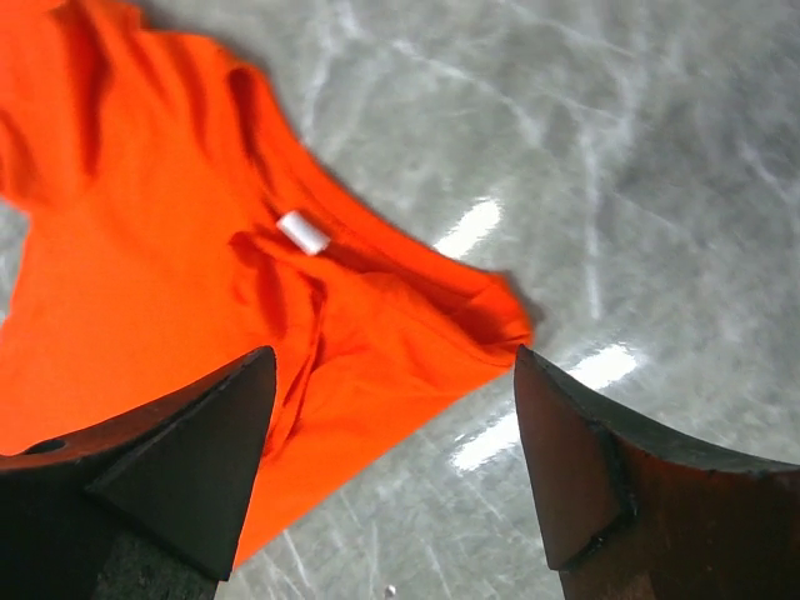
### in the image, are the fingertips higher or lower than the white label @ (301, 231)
Lower.

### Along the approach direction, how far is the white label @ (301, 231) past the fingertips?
11.1 centimeters.

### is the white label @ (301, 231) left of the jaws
Yes.

